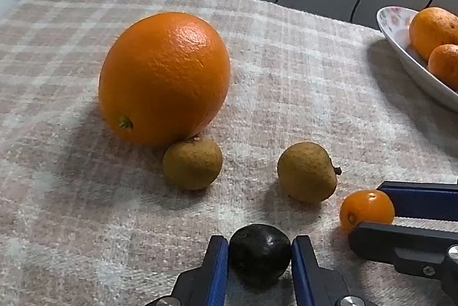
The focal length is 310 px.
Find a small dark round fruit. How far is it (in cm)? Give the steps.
Location: (259, 254)
Endpoints: (233, 233), (282, 273)
Size in pixels = √((282 − 233)² + (273 − 233)²) = 63 px
Actual size ≈ 2.5 cm
Depth = focal length × actual size ÷ size in pixels = 310 × 2.5 ÷ 63 = 12.3 cm
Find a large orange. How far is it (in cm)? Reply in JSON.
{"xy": [164, 77], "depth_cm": 12.2}
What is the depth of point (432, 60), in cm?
20.7
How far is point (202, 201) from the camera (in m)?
0.143
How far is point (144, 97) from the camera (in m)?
0.121
